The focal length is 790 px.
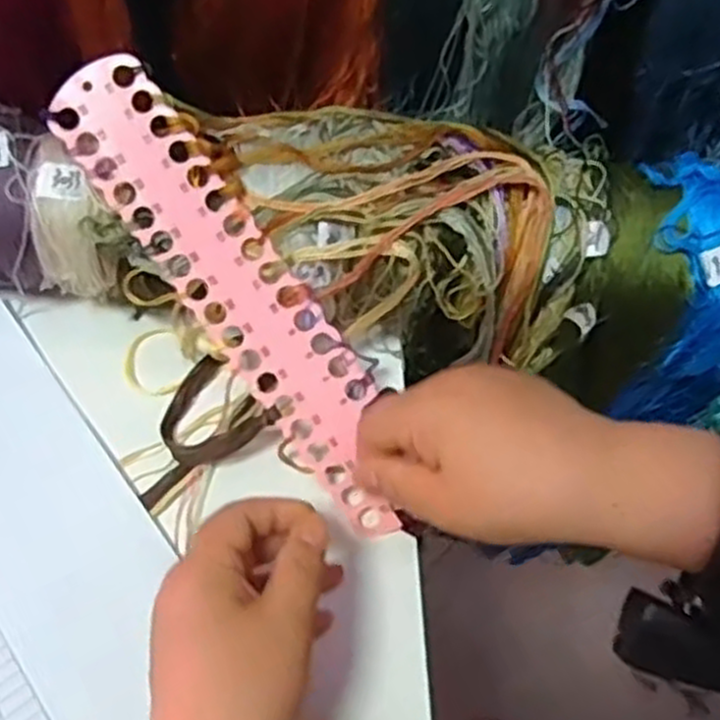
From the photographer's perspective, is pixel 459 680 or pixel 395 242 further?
pixel 459 680

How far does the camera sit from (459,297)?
0.442m

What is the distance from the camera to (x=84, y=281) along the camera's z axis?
0.453 meters

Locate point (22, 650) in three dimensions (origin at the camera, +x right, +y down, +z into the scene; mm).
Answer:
(-175, 151, 411)

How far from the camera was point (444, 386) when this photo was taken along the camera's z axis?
1.169 feet

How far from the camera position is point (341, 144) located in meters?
0.432

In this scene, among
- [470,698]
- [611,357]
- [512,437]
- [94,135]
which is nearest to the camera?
[512,437]

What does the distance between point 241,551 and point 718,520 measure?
19.9cm

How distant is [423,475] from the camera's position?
1.135ft

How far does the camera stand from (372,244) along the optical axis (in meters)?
0.421

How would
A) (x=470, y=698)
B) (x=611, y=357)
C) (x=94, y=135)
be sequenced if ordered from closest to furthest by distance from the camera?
(x=94, y=135)
(x=611, y=357)
(x=470, y=698)

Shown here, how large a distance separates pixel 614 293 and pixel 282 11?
10.77 inches

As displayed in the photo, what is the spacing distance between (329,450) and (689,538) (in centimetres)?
20.5

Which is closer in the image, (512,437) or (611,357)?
(512,437)

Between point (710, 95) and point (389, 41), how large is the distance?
0.220m

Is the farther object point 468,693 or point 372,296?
point 468,693

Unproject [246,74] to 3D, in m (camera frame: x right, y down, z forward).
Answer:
(-0.078, -0.195, 0.538)

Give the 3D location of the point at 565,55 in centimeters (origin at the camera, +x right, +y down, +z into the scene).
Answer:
(13.0, -19.3, 49.8)

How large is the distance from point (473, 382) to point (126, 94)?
238mm

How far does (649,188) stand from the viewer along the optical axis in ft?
1.411

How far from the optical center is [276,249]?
0.424 meters

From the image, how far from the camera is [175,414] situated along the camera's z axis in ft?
1.527
